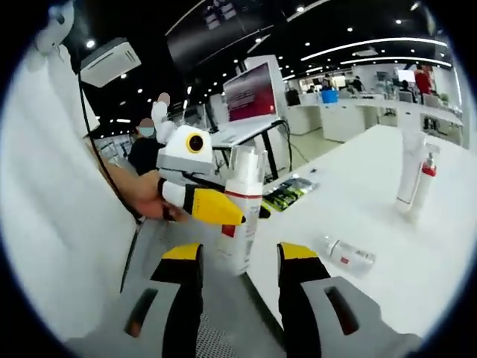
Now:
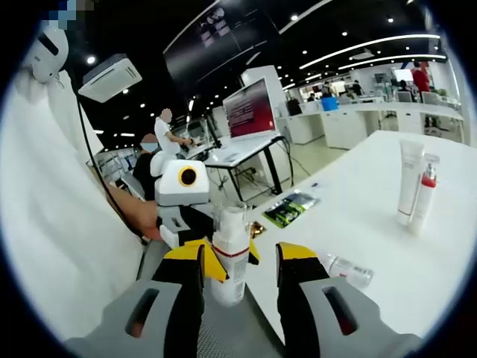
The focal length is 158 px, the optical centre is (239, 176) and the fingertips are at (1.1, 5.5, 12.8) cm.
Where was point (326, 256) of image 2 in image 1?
[325, 239]
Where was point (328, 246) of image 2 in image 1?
[327, 229]
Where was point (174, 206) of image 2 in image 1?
[179, 171]
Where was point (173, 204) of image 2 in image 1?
[178, 169]
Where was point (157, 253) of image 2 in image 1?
[152, 233]
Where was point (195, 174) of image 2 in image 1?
[202, 142]
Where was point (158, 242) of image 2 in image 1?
[153, 221]
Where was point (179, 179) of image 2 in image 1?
[186, 144]
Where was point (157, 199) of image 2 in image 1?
[161, 164]
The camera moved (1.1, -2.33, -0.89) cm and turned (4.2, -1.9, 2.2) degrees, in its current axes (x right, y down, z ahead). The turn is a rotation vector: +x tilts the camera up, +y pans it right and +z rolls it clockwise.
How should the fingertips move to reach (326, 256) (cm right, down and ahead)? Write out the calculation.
Same point in image 1: (325, 239)
Lens distortion: too large to triangulate
Depth ≈ 24.2 cm
Right of the camera ≈ 16.6 cm
Down from the camera ≈ 15.6 cm
From the fingertips = (right, down, depth) - fingertips = (16.6, 15.6, 24.2) - (1.1, 5.5, 12.8) = (15.5, 10.1, 11.4) cm
Between the fingers? no
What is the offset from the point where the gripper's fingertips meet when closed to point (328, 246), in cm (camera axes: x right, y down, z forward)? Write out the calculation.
Same point in image 1: (327, 229)
Lens distortion: too large to triangulate
Depth ≈ 27.1 cm
Right of the camera ≈ 18.6 cm
Down from the camera ≈ 14.8 cm
From the fingertips = (right, down, depth) - fingertips = (18.6, 14.8, 27.1) - (1.1, 5.5, 12.8) = (17.5, 9.3, 14.3) cm
Between the fingers? no
